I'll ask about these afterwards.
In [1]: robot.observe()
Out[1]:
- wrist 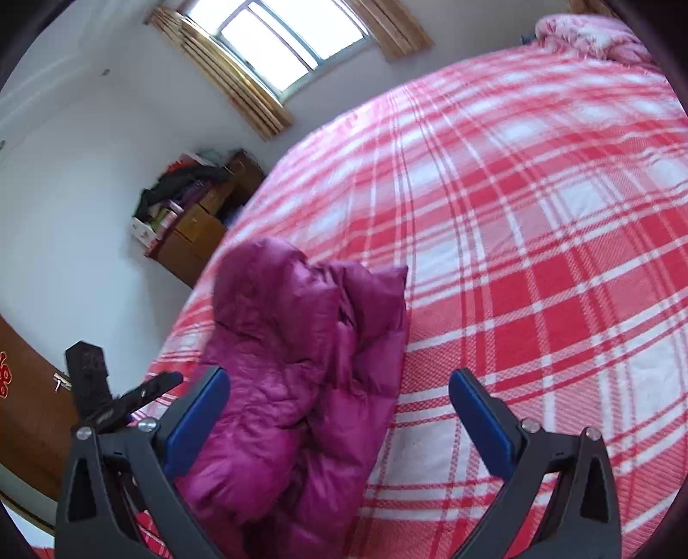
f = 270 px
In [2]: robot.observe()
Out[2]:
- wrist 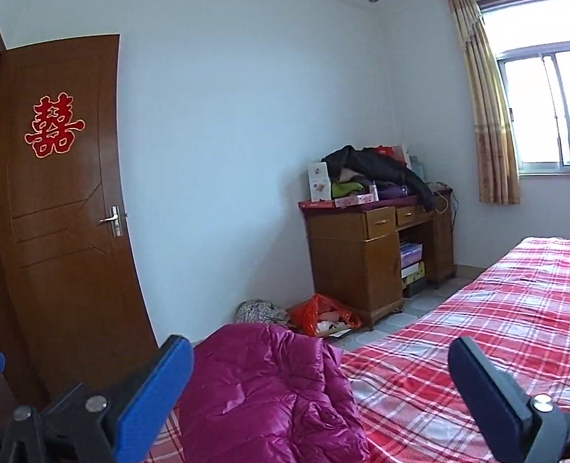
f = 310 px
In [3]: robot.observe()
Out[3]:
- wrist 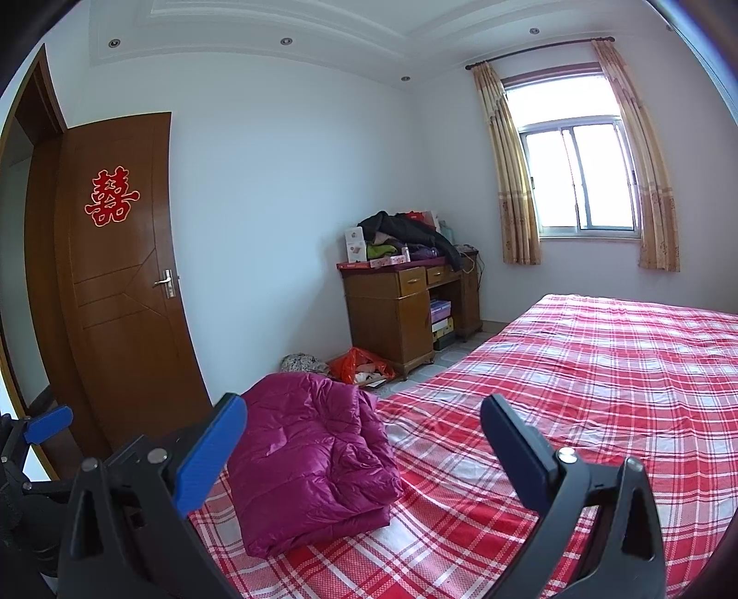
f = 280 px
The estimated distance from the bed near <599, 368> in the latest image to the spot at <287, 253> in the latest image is 1.88 metres.
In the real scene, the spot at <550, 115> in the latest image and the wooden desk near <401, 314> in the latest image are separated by 2.21 metres, point to point.
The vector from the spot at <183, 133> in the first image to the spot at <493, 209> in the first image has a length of 3.02 metres.
